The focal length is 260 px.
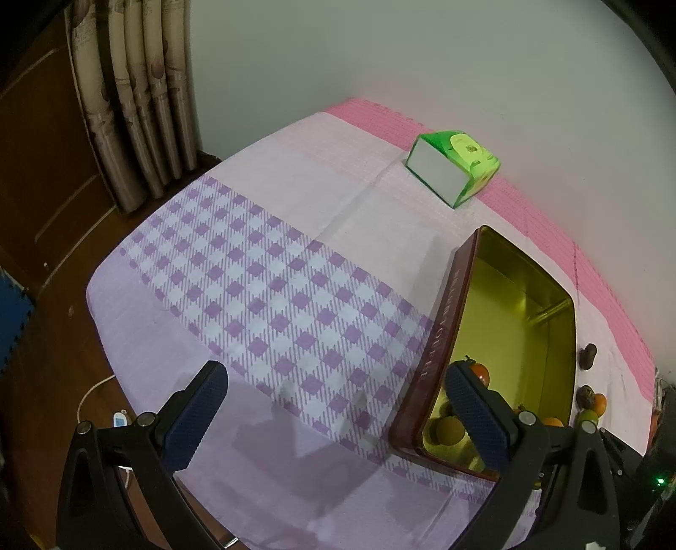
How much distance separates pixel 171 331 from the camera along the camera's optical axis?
18.1 centimetres

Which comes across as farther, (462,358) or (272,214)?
(272,214)

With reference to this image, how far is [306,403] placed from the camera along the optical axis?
0.585 feet

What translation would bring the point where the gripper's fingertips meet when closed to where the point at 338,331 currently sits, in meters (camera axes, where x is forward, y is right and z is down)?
(0.078, 0.002, 0.000)

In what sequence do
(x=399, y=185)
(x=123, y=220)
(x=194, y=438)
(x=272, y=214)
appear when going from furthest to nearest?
(x=123, y=220), (x=399, y=185), (x=272, y=214), (x=194, y=438)

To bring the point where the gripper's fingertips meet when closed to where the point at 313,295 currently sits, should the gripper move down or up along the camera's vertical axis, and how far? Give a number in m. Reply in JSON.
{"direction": "up", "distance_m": 0.028}

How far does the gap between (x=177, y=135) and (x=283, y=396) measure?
40.90 inches

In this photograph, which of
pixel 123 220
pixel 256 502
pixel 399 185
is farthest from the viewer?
pixel 123 220

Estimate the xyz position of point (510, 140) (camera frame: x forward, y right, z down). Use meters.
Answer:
(0.350, 0.325, -0.274)

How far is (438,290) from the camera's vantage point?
9.79 inches

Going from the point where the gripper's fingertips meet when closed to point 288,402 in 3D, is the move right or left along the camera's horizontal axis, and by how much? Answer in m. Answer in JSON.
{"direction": "left", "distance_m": 0.035}

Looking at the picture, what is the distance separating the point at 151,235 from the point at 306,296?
17.6 cm

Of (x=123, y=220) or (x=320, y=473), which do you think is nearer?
(x=320, y=473)

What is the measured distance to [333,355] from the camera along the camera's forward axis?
19.9 centimetres

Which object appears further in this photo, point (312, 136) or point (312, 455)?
point (312, 136)

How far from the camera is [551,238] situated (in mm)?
360

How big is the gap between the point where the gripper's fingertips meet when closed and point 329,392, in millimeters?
70

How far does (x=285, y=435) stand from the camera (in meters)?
0.165

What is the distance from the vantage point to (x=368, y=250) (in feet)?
0.829

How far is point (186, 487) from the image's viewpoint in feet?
0.418

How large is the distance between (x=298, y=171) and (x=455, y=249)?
20.7cm

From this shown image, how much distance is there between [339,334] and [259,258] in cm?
9.8

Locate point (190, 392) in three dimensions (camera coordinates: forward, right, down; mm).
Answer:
(77, -52, 37)

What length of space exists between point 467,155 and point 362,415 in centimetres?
32.7

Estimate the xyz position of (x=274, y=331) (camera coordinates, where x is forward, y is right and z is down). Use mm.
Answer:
(199, -48, 35)

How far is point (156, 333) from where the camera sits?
17.7 centimetres

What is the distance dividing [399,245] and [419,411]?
0.168 m
